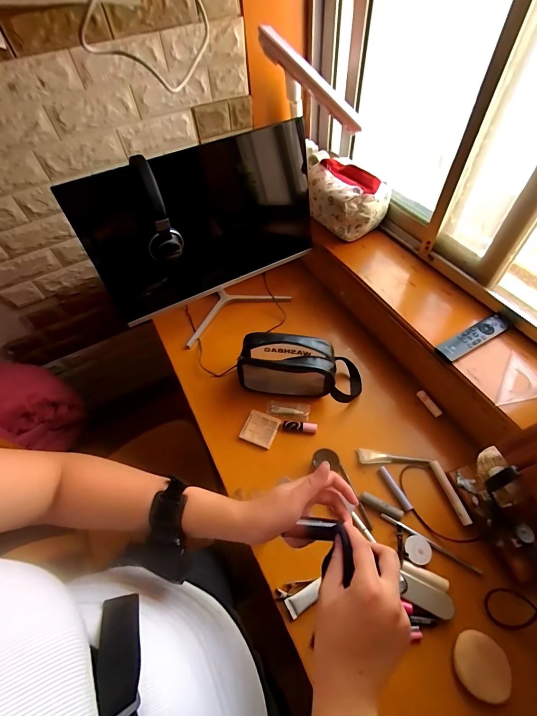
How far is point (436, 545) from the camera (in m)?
0.55
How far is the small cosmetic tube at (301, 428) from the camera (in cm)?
69.9
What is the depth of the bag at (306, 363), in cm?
73.0
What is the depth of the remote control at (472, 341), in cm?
65.5
